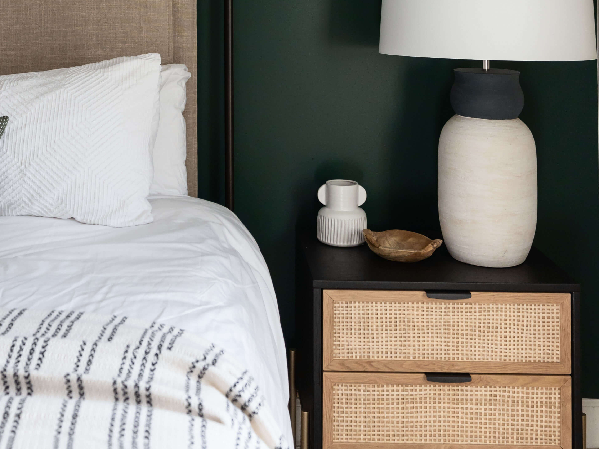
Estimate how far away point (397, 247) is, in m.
2.441
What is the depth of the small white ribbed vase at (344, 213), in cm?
254.5
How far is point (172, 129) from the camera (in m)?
2.465
